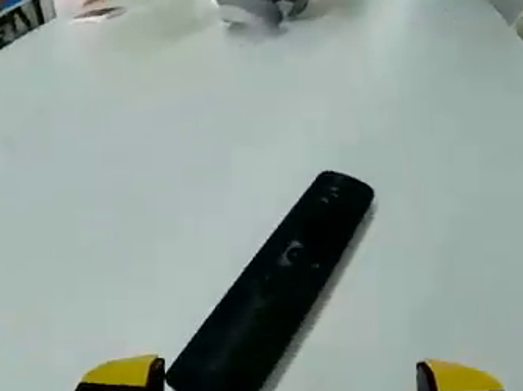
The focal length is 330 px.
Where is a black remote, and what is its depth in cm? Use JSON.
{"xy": [231, 357], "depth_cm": 13.0}
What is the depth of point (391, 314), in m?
0.159
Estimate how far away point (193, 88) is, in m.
0.304
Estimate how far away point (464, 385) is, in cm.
7.9
